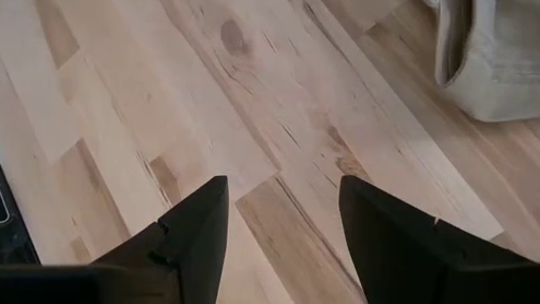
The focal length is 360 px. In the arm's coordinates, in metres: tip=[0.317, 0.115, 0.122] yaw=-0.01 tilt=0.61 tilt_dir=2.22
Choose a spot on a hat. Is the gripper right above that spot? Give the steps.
Hat: at (512, 30)
Going straight down, the gripper lands at: (348, 177)
Error right in the image ≈ 0.091 m
Error up in the image ≈ 0.084 m
Image right, in the arm's axes = (cos(yaw), sin(yaw)) = (cos(-0.01), sin(-0.01)) = (1.000, -0.010)
Image up, in the arm's axes = (-sin(yaw), cos(yaw)) = (0.010, 1.000)
Move = error right * image right + error up * image up = 0.091 * (1.000, -0.010) + 0.084 * (0.010, 1.000) = (0.092, 0.083) m
Target = tip + move = (0.317, 0.115) + (0.092, 0.083) = (0.409, 0.198) m
Distance to move = sqrt(0.092^2 + 0.083^2) = 0.124 m
Lined up (within 0.02 m)? 0.124 >= 0.02, so no
